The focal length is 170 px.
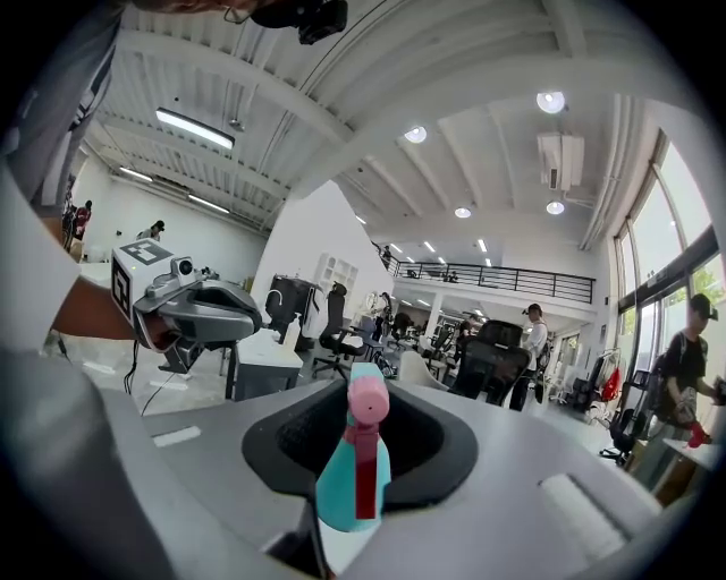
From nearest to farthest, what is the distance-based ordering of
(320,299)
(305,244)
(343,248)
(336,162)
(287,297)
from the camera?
(336,162) → (287,297) → (320,299) → (305,244) → (343,248)

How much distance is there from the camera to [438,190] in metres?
5.43

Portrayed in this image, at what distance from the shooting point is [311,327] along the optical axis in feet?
8.75

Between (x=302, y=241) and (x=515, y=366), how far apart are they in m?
3.56

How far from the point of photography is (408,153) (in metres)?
4.35

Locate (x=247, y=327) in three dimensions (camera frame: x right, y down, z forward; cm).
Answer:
(-10.9, 3.4, 14.4)

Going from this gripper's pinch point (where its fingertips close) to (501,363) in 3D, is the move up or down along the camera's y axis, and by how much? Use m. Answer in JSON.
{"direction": "down", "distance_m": 0.446}

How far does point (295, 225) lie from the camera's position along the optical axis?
9.537ft

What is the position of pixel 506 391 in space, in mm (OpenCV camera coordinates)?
(1067, 739, 946)

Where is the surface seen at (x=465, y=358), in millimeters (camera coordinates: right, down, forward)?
(766, 496, 1123)

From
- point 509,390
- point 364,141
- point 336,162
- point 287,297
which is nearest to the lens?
point 509,390

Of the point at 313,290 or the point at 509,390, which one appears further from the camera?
the point at 313,290

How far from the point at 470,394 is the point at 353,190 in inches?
309.36

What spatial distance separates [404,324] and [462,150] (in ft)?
18.01

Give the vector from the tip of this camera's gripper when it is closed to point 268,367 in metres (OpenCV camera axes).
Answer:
(-0.584, 0.420, 0.839)

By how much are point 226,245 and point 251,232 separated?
2.935 feet

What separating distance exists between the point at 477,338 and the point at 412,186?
6585 mm

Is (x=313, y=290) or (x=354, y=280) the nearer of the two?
(x=313, y=290)

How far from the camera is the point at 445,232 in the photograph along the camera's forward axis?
6.50 metres

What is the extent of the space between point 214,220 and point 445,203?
8103 millimetres

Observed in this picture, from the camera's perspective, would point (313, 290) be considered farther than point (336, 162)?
Yes

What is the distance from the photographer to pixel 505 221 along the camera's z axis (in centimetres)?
493.7

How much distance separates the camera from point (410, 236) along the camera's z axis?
24.878 feet

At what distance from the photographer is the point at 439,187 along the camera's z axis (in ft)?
17.62

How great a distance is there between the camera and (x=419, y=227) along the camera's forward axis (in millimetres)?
7291

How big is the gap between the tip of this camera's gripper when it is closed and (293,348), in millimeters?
1256

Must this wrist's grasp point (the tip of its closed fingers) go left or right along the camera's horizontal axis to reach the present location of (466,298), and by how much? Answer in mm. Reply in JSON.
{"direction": "right", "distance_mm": 3696}
